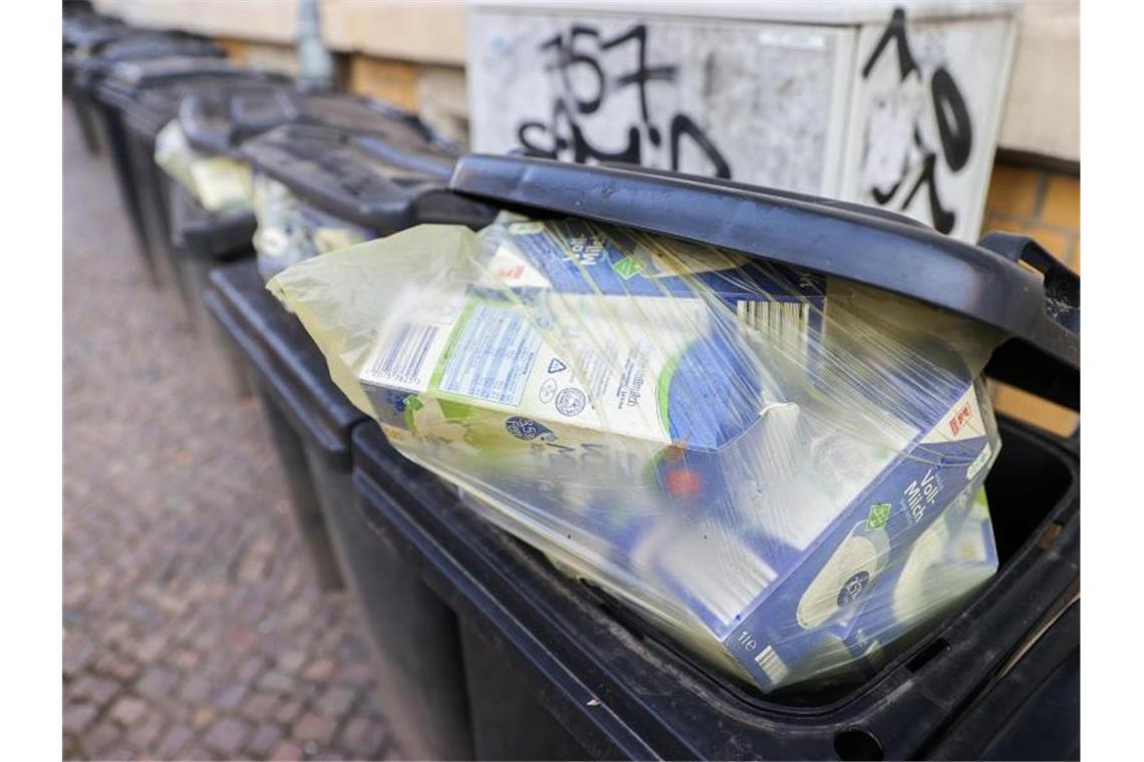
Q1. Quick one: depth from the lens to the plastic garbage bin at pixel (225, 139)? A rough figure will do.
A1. Roughly 147 cm.

